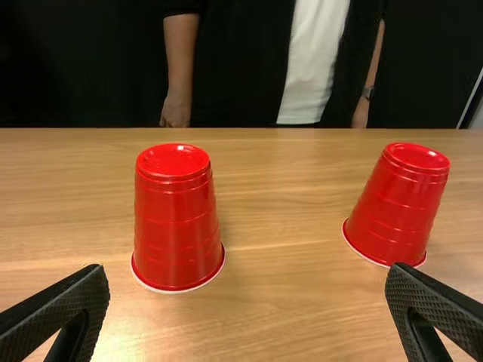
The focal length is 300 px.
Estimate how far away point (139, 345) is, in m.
0.225
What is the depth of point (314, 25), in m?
0.591
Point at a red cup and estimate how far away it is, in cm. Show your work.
Location: (388, 226)
Opposite edges: (378, 263), (411, 143)
Size in the image = sqrt((411 - 378)^2 + (263 - 143)^2) = 124 px
Actual size: about 13.4 cm
Depth = focal length * actual size / size in the image = 300 * 13.4 / 124 = 32.4 cm
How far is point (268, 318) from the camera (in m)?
0.253
